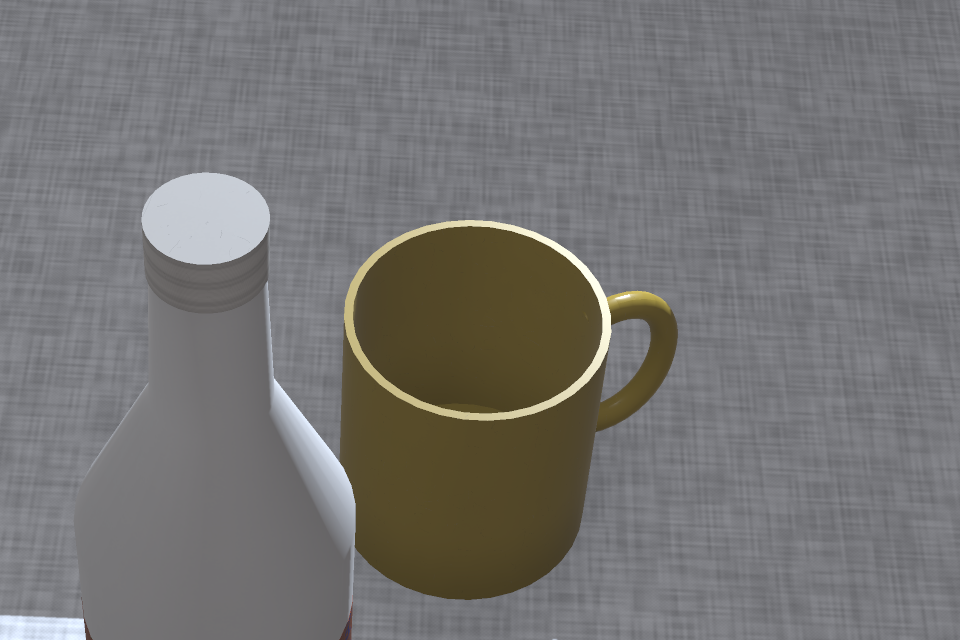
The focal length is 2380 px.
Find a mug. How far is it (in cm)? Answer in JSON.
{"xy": [486, 355], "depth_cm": 88.8}
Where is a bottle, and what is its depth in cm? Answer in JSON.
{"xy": [213, 453], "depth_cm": 59.6}
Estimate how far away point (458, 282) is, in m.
0.859
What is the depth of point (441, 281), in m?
0.857
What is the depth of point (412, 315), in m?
0.864
